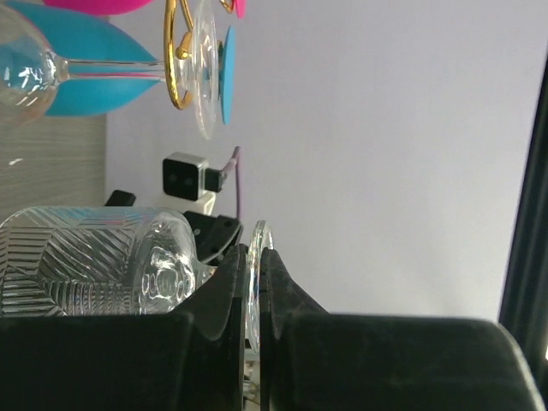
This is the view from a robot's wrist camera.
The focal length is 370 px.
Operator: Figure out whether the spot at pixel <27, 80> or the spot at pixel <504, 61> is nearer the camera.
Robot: spot at pixel <27, 80>
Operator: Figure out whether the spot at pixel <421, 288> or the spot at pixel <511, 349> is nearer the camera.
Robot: spot at pixel <511, 349>
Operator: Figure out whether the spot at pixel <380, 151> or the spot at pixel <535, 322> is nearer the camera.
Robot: spot at pixel <380, 151>
